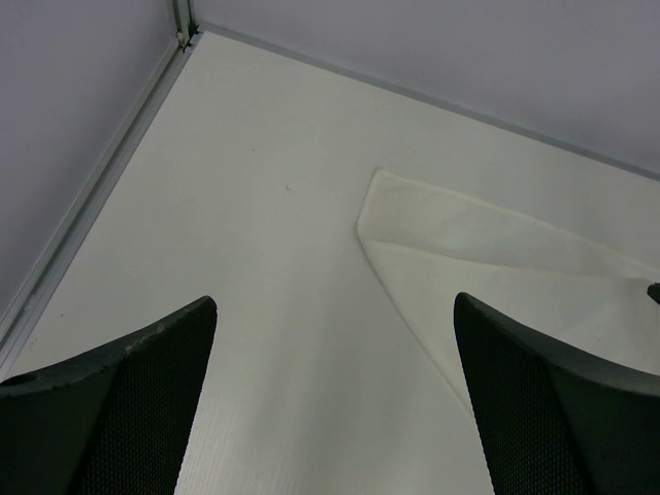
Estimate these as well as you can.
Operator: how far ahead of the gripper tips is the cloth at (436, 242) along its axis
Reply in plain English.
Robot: Close to 266 millimetres.
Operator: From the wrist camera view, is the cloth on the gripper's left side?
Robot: No.
